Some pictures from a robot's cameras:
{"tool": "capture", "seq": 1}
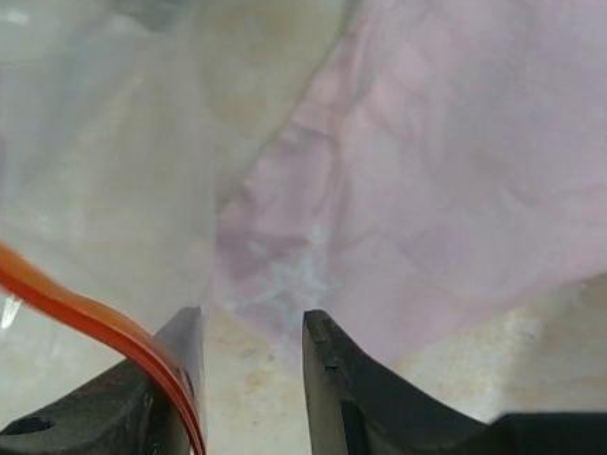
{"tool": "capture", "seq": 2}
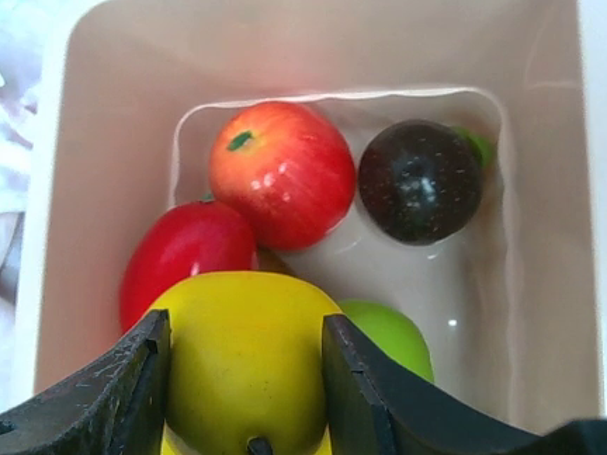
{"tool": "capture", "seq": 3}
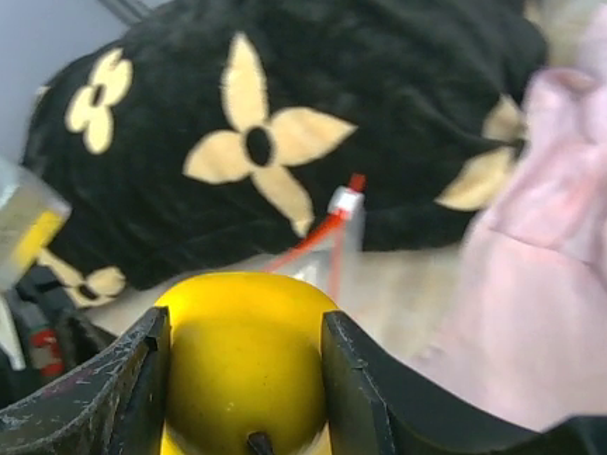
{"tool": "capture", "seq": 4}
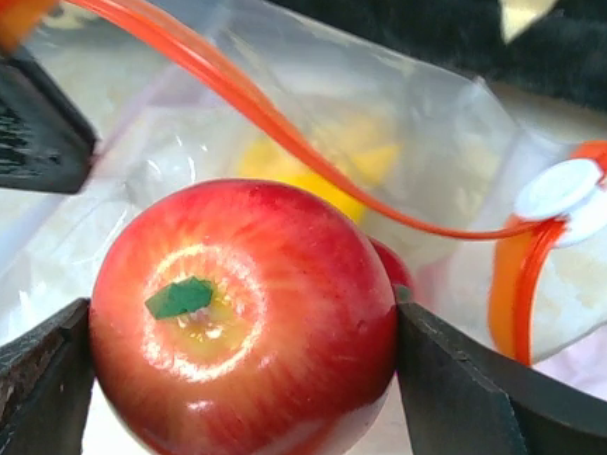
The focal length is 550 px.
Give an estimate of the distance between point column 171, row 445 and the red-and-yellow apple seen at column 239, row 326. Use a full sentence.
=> The Euclidean distance from point column 171, row 445 to the red-and-yellow apple seen at column 239, row 326 measures 2.9 centimetres.
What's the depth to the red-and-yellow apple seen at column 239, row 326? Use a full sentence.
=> The red-and-yellow apple seen at column 239, row 326 has a depth from the camera of 10.8 centimetres.
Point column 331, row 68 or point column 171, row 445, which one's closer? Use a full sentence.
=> Point column 171, row 445 and point column 331, row 68 differ in depth, and the closer of them is point column 171, row 445.
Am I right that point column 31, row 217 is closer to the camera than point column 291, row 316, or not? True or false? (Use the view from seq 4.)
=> False.
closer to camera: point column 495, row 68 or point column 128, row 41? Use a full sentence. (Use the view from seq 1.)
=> The nearer to the camera, of point column 495, row 68 and point column 128, row 41, is point column 495, row 68.
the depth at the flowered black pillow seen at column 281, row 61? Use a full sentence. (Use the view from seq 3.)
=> Along the camera's viewing axis, the flowered black pillow seen at column 281, row 61 is 43.7 centimetres out.
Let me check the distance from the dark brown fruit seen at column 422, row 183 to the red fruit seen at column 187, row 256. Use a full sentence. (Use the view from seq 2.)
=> The straight-line distance between the dark brown fruit seen at column 422, row 183 and the red fruit seen at column 187, row 256 is 11.6 centimetres.
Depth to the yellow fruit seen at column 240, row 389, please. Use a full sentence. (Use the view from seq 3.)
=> The camera's distance to the yellow fruit seen at column 240, row 389 comes out to 12.5 centimetres.
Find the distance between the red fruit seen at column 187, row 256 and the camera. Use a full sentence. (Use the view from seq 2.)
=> In camera coordinates, the red fruit seen at column 187, row 256 has a depth of 23.6 centimetres.
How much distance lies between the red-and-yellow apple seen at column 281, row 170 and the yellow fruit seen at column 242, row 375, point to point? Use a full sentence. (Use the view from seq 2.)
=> A string stretched from the red-and-yellow apple seen at column 281, row 170 to the yellow fruit seen at column 242, row 375 would measure 15.4 centimetres.
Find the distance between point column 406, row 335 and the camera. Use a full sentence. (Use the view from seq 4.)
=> Looking through the camera, point column 406, row 335 is about 14.1 centimetres away.
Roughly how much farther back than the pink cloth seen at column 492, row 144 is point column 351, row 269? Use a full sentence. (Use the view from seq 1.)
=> Relative to the pink cloth seen at column 492, row 144, point column 351, row 269 is further back by 3.5 centimetres.
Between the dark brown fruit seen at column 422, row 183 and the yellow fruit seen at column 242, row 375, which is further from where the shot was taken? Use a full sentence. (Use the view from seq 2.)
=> Of the yellow fruit seen at column 242, row 375 and the dark brown fruit seen at column 422, row 183, the one sitting further away is the dark brown fruit.
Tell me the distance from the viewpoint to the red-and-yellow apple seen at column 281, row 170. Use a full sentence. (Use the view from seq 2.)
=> Judging by eye, the red-and-yellow apple seen at column 281, row 170 is 26.8 centimetres from the camera.
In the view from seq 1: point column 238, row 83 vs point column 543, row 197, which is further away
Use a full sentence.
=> From the camera's viewpoint, the farther of point column 238, row 83 and point column 543, row 197 is point column 238, row 83.
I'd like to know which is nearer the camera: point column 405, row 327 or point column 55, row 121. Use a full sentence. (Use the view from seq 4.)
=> From the camera's viewpoint, the closer of point column 405, row 327 and point column 55, row 121 is point column 55, row 121.
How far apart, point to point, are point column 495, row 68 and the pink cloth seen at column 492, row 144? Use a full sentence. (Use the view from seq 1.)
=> The estimated distance from the pink cloth seen at column 492, row 144 to point column 495, row 68 is 2.8 centimetres.
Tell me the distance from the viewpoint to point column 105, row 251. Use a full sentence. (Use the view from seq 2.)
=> Relative to the camera, point column 105, row 251 sits at a depth of 25.2 centimetres.
